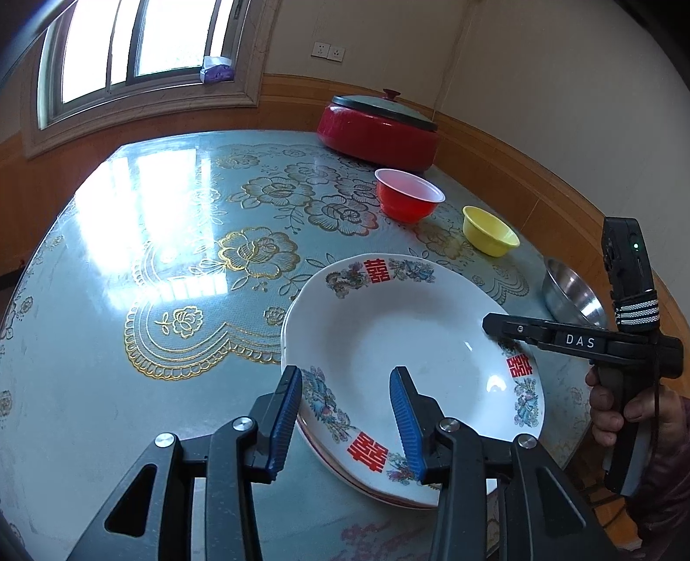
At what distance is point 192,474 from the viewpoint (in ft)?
0.189

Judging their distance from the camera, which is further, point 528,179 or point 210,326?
point 528,179

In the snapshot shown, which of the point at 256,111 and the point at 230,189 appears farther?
the point at 256,111

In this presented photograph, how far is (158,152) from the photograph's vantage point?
0.475 meters

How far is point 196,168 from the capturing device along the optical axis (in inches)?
16.74

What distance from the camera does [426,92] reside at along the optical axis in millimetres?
1360

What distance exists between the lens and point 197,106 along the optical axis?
0.940m

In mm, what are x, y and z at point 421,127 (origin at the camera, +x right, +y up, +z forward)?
(188, 384, 571)

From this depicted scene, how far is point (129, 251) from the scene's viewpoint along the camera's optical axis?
0.237 m

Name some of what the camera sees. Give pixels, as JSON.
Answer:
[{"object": "window", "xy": [142, 42]}]

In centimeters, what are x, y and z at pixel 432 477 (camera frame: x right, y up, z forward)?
(2.6, -5.7, 6.0)

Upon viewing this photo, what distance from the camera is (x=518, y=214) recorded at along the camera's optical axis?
114.9cm

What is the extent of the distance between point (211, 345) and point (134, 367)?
2.77 inches

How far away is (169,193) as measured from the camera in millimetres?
341

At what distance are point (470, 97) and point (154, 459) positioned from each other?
1857 millimetres

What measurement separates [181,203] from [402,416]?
38.5 centimetres

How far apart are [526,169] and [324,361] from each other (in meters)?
1.438

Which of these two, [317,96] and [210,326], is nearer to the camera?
[210,326]
